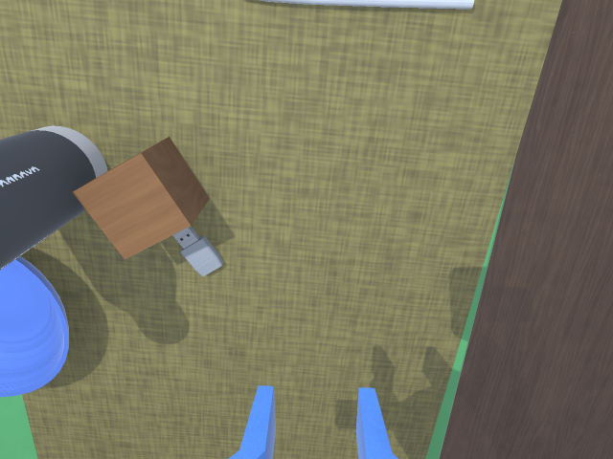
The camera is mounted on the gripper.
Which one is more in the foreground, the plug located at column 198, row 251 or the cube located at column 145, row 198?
The cube
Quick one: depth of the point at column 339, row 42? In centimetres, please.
22.2 cm
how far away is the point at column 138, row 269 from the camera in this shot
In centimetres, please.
27.9 cm
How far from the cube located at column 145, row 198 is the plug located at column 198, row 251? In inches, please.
2.5 in
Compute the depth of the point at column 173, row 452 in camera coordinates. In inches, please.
13.8 in
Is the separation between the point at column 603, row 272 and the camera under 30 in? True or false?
False
